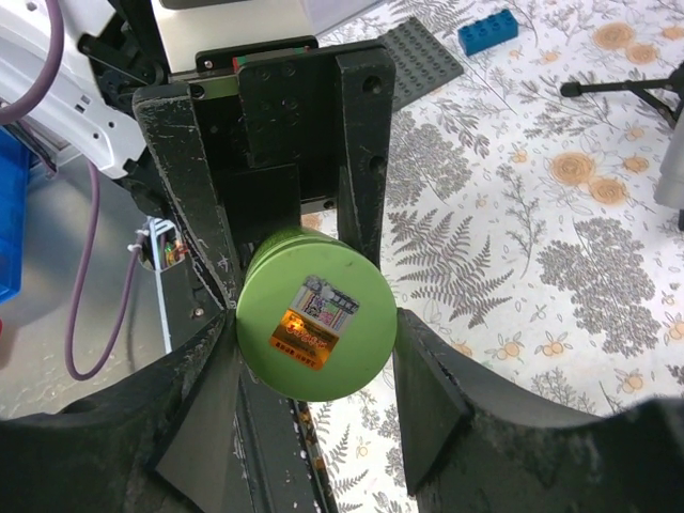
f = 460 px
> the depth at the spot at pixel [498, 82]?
The spot at pixel [498, 82] lies at roughly 21.7 inches from the camera.
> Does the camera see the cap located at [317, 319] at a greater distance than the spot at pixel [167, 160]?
Nope
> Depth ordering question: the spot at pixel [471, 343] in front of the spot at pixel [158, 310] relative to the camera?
Yep
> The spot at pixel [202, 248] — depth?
Relative to the camera, the spot at pixel [202, 248] sits at a depth of 7.3 inches.
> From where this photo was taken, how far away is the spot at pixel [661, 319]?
Relative to the camera, the spot at pixel [661, 319] sits at a depth of 15.5 inches.
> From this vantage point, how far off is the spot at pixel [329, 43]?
In this image, the depth of the spot at pixel [329, 43] is roughly 26.5 inches.
